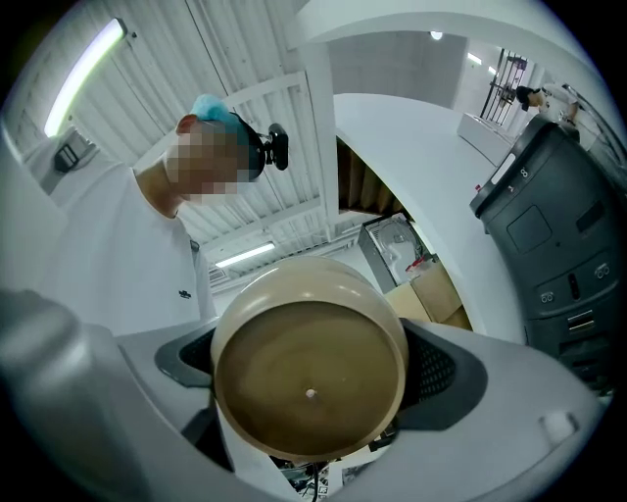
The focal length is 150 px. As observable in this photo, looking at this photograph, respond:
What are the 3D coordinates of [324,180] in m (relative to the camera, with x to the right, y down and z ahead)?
(0.158, -0.868, 1.796)

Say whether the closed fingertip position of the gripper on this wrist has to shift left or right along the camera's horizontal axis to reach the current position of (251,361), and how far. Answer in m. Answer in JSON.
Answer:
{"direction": "left", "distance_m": 0.023}

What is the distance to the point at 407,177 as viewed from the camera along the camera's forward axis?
759 mm

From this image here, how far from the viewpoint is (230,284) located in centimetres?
336.2

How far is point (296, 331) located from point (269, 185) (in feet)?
6.93

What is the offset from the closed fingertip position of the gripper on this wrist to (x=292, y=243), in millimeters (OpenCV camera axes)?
(-447, -167, 3221)

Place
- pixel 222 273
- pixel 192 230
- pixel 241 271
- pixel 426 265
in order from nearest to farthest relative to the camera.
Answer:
pixel 426 265 → pixel 192 230 → pixel 222 273 → pixel 241 271

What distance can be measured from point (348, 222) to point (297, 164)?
167.3 cm

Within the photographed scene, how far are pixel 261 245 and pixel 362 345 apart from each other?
2587mm

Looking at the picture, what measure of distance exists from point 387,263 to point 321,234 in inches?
81.18

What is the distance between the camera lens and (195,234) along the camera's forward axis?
2.12 meters

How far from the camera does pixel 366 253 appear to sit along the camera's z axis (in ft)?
6.21

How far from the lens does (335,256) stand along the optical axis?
3641 mm

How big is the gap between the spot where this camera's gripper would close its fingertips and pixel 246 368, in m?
0.06

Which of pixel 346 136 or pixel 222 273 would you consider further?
pixel 222 273

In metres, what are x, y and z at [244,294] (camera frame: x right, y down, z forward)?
(-0.034, 0.023, 0.069)

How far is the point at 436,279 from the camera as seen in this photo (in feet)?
2.08

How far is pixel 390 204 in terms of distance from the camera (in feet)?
7.18

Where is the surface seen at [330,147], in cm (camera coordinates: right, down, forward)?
(19.4, -107.8, 139.6)

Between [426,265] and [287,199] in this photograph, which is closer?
[426,265]

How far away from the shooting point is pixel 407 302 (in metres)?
0.75

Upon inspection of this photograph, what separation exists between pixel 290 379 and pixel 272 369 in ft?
0.04

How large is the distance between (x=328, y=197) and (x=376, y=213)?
2.911ft

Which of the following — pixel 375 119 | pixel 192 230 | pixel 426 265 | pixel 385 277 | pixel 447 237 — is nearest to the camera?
pixel 447 237

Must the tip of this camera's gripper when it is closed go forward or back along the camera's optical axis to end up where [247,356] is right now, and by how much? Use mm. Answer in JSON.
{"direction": "back", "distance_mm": 48}

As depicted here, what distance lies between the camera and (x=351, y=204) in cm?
239.7

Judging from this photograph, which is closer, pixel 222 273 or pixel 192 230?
pixel 192 230
